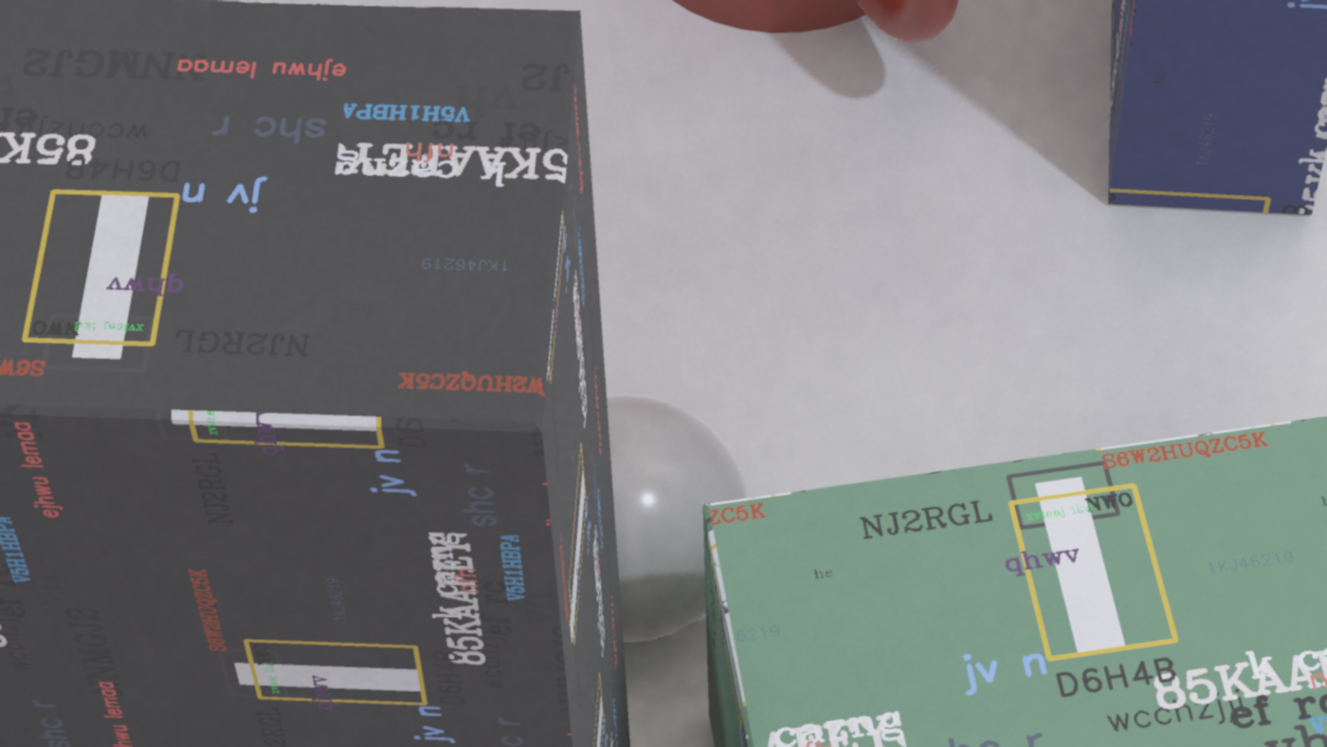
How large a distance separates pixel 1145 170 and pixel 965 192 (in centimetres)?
3.5

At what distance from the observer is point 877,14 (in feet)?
2.16

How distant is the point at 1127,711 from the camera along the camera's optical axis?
0.52 meters

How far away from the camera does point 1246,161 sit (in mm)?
647

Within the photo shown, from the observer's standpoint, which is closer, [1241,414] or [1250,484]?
[1250,484]

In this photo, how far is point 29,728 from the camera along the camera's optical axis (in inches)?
17.73

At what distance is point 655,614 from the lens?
1.924 ft

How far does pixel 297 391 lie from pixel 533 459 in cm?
2.7

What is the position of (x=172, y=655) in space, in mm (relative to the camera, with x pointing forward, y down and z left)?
(432, 35, 61)

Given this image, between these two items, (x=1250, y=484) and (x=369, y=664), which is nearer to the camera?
(x=369, y=664)

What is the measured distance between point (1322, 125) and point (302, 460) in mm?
298

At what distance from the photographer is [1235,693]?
52.3 cm

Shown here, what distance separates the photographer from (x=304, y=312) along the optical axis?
1.292ft

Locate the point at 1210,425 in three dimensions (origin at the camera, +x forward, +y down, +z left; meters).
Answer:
(0.634, 0.009, -0.100)

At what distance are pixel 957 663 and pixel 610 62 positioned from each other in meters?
0.20

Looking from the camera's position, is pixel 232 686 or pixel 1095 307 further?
pixel 1095 307

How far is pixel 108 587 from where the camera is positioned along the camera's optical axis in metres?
0.42

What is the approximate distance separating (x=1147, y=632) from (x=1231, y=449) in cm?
3.7

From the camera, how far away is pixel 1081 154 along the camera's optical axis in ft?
2.19

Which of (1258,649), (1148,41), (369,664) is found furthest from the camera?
(1148,41)

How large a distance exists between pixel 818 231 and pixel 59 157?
272mm

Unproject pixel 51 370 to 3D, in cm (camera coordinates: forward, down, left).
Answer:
(39.0, 0.0, 6.9)

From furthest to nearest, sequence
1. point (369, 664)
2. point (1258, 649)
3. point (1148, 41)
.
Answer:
point (1148, 41), point (1258, 649), point (369, 664)
